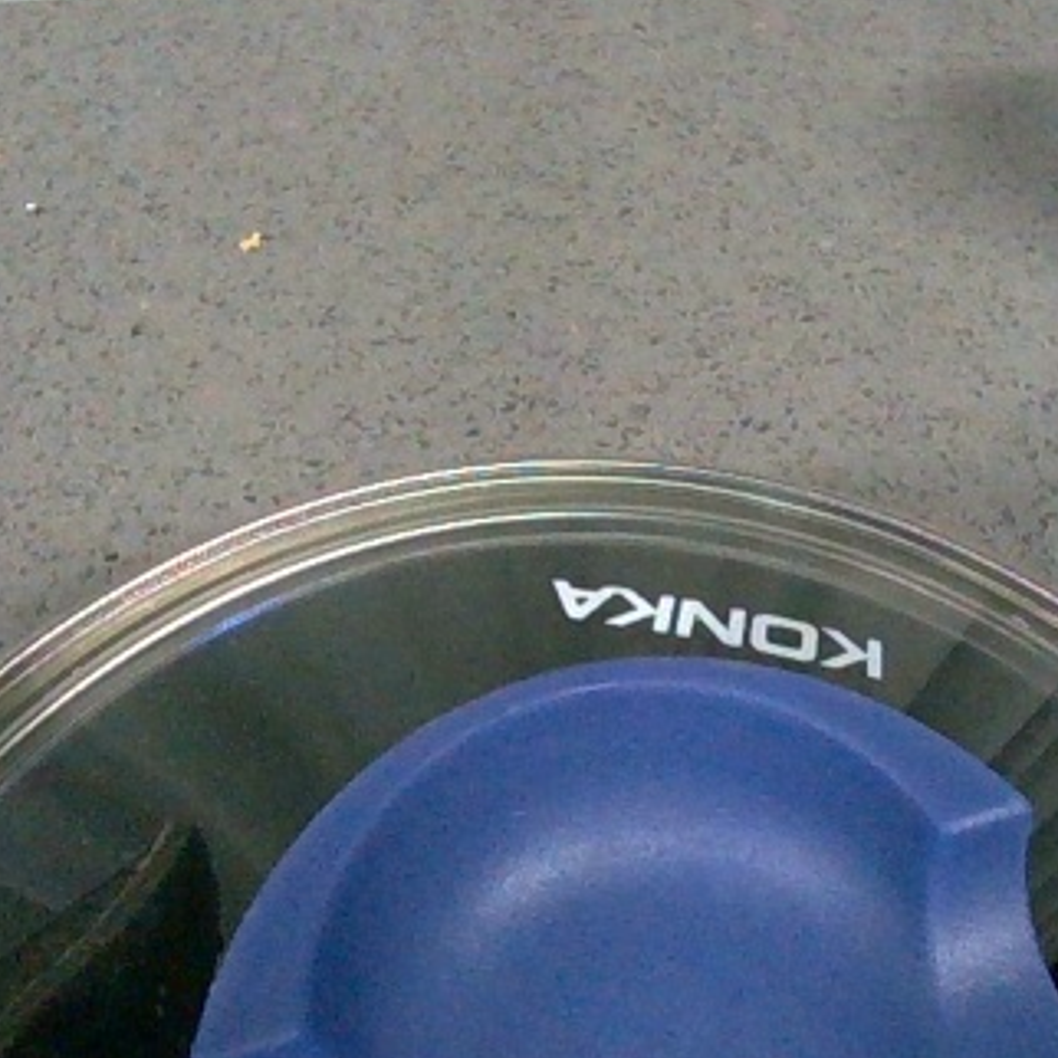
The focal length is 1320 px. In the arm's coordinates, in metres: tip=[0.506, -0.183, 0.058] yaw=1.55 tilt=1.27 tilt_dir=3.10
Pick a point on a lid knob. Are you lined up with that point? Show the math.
Lid knob: pixel (694, 1046)
Spot straight below the gripper: (722, 880)
Offset right in the picture ≈ -0.005 m
Offset up in the picture ≈ -0.019 m
Picture right, in the arm's axes = (cos(yaw), sin(yaw)) = (cos(1.55), sin(1.55)) = (0.021, 1.000)
Picture up, in the arm's axes = (-sin(yaw), cos(yaw)) = (-1.000, 0.021)
Move = offset right × picture right + offset up × picture up = -0.005 × (0.021, 1.000) + (-0.019) × (-1.000, 0.021) = (0.019, -0.005) m
Target = tip + move = (0.506, -0.183) + (0.019, -0.005) = (0.525, -0.188) m
Length of the move = √(0.019² + (-0.005)²) = 0.01965 m
Lined up (within 0.02 m)? 0.01965 < 0.02, so yes
